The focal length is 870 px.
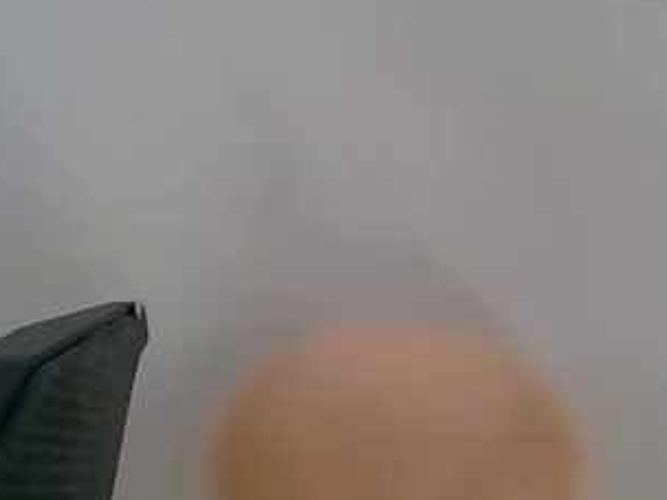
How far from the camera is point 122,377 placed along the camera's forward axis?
97mm

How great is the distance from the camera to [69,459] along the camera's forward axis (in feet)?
0.26

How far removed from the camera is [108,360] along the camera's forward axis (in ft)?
0.30

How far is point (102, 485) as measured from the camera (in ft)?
0.29
